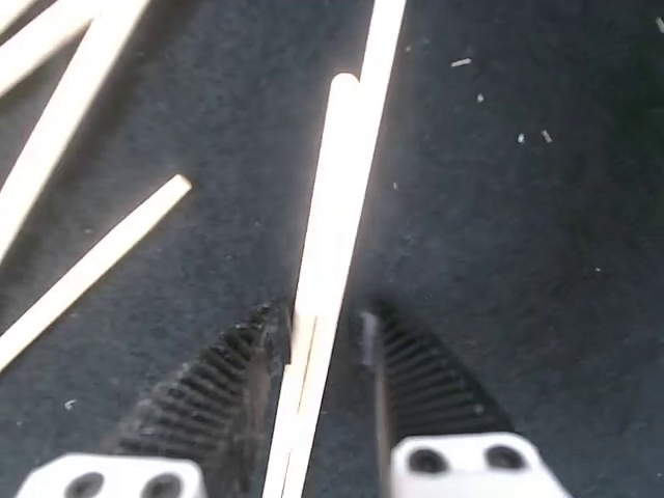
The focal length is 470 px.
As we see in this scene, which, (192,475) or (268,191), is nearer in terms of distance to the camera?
(192,475)

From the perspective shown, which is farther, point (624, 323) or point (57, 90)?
point (624, 323)

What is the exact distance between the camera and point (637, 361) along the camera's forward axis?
0.445 feet

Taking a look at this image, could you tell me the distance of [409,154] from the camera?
0.109 metres

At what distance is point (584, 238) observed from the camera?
119 millimetres

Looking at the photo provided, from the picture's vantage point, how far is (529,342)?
0.131 metres

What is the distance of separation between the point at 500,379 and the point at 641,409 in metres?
0.048

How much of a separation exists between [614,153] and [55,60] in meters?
0.127

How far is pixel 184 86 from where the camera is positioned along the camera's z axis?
0.102 metres

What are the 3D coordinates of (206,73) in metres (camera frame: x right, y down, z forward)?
(-0.029, -0.038, 0.101)

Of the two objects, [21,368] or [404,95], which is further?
[21,368]

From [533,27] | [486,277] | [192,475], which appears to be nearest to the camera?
[192,475]

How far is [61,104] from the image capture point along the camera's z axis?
102mm

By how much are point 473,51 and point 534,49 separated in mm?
13

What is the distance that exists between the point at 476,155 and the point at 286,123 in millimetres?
45

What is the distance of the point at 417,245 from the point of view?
118mm

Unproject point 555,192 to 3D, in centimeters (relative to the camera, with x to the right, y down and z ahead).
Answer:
(5.2, -1.4, 11.4)

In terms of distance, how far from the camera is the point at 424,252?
0.119 meters

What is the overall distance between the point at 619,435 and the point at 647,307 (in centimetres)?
4.7

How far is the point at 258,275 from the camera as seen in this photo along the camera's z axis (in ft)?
0.398

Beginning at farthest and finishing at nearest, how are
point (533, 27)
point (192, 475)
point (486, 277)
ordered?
1. point (486, 277)
2. point (533, 27)
3. point (192, 475)

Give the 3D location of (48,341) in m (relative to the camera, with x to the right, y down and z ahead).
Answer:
(-0.079, 0.025, 0.126)
